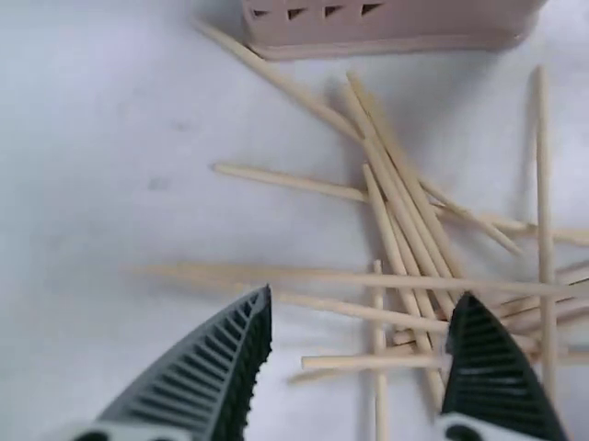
Let me know the depth of the spot at pixel 537,45.
The camera is separated from the spot at pixel 537,45 by 192 mm.
Could you work out the distance between the spot at pixel 107,312 and the spot at pixel 321,130?
The segment joining the spot at pixel 107,312 and the spot at pixel 321,130 has a length of 141 mm.
the depth at the spot at pixel 537,112?
The spot at pixel 537,112 appears at a camera distance of 189 mm.
